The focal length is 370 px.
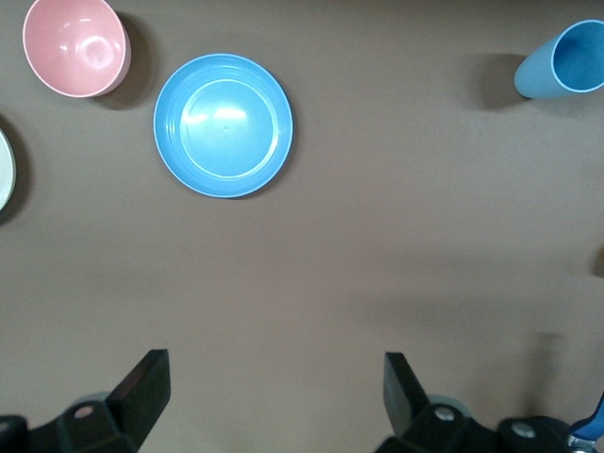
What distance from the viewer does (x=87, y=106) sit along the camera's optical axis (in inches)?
21.13

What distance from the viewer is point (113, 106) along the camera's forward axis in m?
0.536

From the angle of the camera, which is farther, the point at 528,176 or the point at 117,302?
the point at 117,302

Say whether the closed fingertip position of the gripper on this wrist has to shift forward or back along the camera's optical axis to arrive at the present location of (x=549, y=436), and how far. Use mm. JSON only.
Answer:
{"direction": "back", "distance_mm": 68}

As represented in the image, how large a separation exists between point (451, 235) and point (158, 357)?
500mm

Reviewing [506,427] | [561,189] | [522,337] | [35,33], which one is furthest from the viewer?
[522,337]

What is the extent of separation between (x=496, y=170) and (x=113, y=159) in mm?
572

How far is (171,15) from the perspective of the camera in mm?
513

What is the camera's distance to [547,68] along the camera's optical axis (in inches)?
17.03

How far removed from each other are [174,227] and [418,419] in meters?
0.518

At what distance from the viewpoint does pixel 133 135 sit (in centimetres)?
54.2

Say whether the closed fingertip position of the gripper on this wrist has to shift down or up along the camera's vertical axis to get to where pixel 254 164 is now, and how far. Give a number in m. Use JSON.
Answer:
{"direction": "up", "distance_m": 0.153}

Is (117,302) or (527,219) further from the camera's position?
(117,302)

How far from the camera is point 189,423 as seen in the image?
0.621 m

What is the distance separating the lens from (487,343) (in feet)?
1.905

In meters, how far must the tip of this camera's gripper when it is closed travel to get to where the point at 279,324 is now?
0.432

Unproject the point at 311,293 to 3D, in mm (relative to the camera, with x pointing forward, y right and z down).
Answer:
(574, 12, 102)

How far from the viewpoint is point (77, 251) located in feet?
1.885

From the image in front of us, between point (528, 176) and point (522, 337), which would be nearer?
point (528, 176)

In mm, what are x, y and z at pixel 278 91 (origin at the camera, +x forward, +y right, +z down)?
(507, -36, -190)

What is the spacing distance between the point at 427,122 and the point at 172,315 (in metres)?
0.495

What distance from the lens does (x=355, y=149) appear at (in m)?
0.536

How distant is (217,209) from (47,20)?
330mm

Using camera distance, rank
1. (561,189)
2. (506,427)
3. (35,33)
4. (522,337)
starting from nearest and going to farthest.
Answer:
1. (506,427)
2. (35,33)
3. (561,189)
4. (522,337)

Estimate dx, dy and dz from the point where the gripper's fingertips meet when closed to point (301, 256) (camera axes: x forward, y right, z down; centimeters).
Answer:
(40.1, 0.6, -1.6)

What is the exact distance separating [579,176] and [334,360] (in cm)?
46.6

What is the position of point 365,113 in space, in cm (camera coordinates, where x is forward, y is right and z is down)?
(52.7, 8.9, -16.5)
